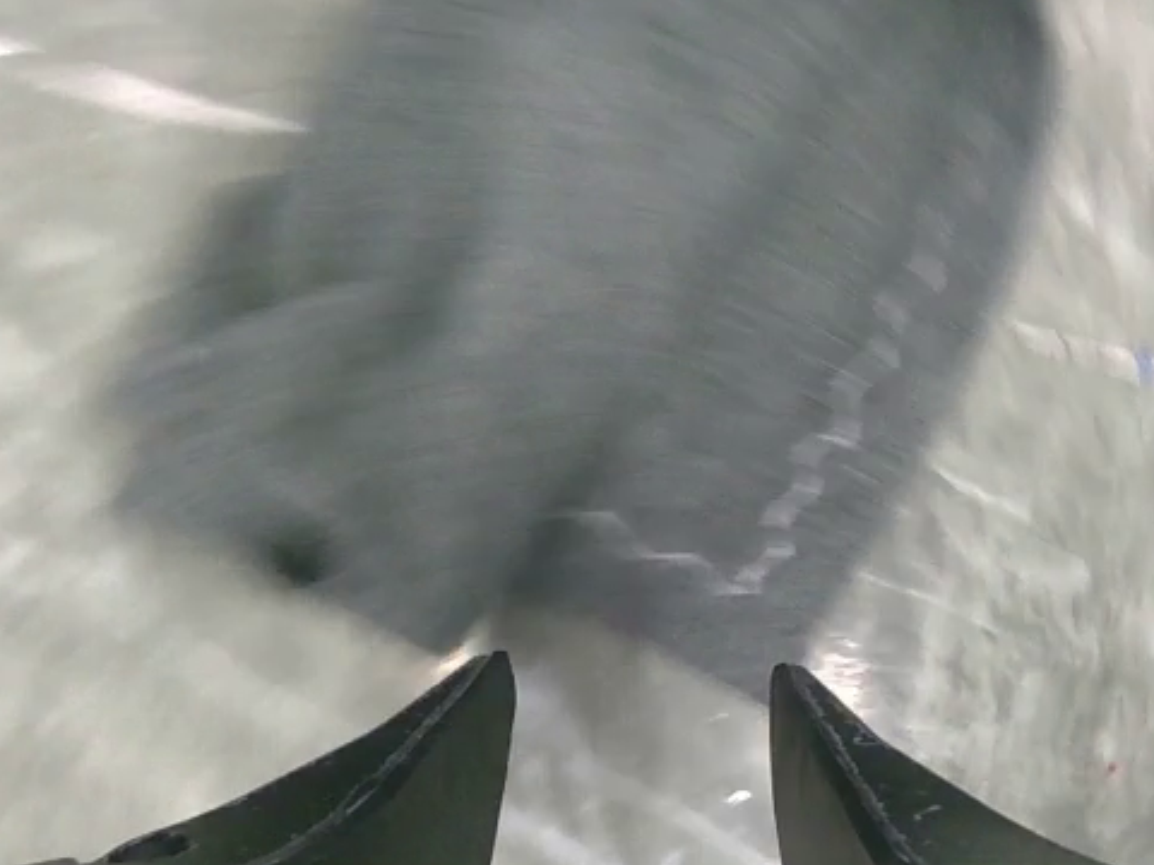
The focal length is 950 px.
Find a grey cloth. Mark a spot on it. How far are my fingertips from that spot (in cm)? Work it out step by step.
Where the fingertips would meet: pixel (639, 687), depth ≈ 14.9 cm
Grey cloth: pixel (575, 327), depth ≈ 21.1 cm
Ahead = object depth - fingertip depth = 21.1 - 14.9 = 6.2 cm
Right of the fingertips ≈ -1.7 cm
Down from the fingertips ≈ -7.3 cm
Distance = √(ahead² + right² + down²) = √(6.2² + (-1.7)² + (-7.3)²) = 9.7 cm
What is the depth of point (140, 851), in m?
0.075
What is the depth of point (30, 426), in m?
0.209
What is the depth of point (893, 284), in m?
0.227
